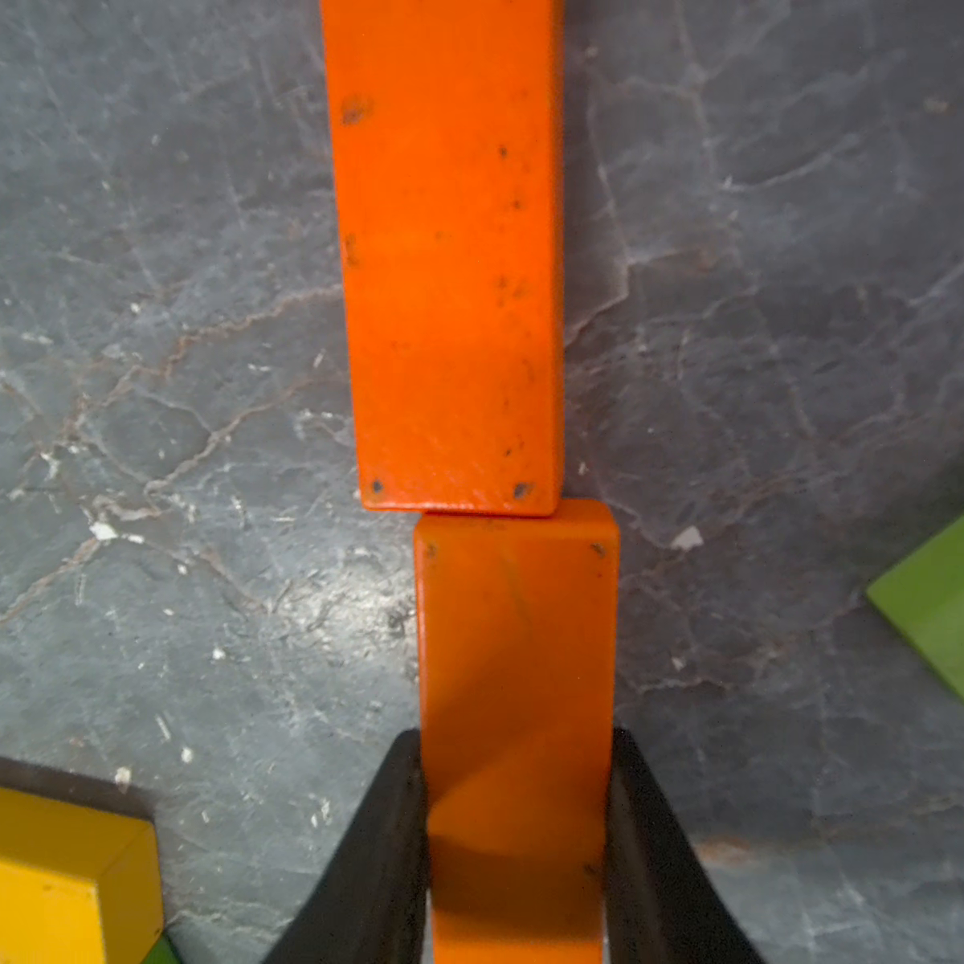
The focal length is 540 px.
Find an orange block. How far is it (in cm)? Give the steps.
Location: (518, 634)
Endpoints: (421, 731), (610, 731)
Apparent size = 610 − 421 = 189 px
Actual size ≈ 2.8 cm
Depth = focal length × actual size ÷ apparent size = 540 × 2.8 ÷ 189 = 8.0 cm
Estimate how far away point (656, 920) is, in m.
0.060
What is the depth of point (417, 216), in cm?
7.0
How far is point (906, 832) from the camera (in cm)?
9.2
